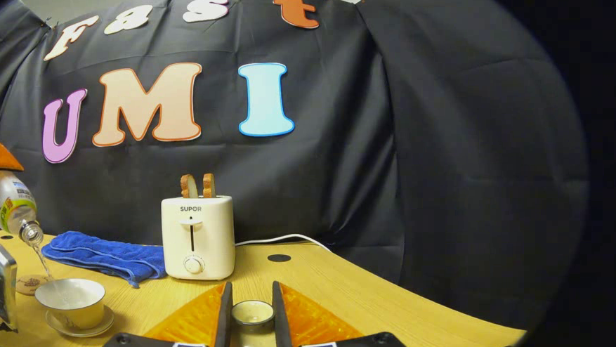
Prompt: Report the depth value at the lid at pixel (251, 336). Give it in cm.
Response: The depth is 8.9 cm.

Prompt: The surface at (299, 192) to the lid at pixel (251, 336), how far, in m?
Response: ~0.624 m

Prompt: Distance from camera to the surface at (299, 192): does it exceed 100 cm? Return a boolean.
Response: false

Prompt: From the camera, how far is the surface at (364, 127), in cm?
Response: I'd say 76.9 cm.

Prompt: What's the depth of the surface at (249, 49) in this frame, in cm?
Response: About 74.2 cm.

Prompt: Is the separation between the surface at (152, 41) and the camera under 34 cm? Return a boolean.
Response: false

